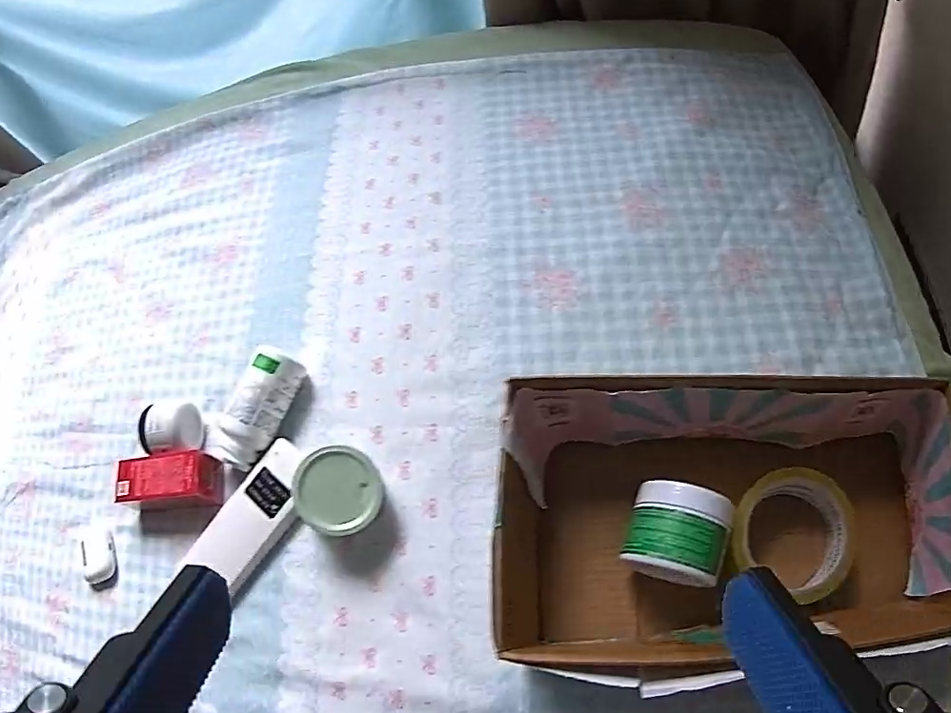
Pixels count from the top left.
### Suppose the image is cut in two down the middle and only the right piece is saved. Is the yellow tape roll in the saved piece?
Yes.

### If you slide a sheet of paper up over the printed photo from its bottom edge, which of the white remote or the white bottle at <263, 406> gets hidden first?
The white remote.

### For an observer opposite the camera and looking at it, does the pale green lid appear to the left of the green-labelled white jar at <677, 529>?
No.

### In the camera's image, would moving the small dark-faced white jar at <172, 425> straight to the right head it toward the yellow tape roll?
Yes.

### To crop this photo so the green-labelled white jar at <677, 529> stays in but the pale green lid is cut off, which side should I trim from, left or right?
Left.

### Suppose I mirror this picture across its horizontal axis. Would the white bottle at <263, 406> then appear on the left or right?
Left.

